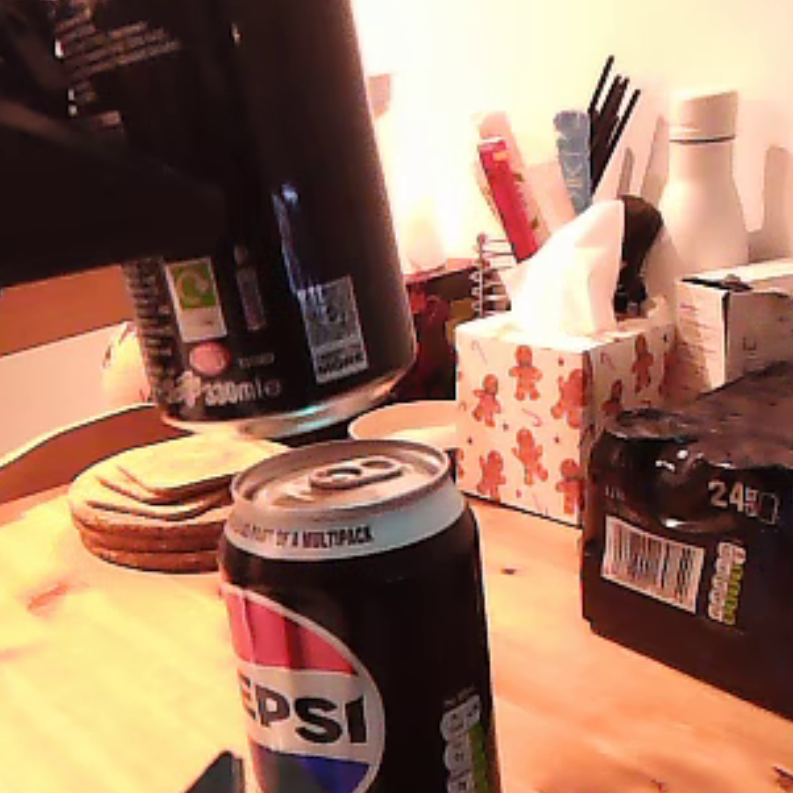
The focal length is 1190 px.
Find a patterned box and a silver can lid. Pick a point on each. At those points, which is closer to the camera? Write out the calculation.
Patterned box: pixel (541, 393), depth ≈ 79.2 cm
Silver can lid: pixel (349, 499), depth ≈ 27.3 cm
Depths: 27.3 < 79.2
Answer: silver can lid
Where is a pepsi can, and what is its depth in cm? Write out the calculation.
Position in the image: (354, 596)
Edges: (243, 699), (487, 676)
Span in the image = √((487 - 243)² + (699 - 676)²) = 245 px
Actual span ≈ 6.0 cm
Distance = focal length · actual span / span in the image = 1190 · 6.0 / 245 = 29.1 cm
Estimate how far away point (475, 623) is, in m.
0.288
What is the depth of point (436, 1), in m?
0.974
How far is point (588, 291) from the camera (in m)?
0.793
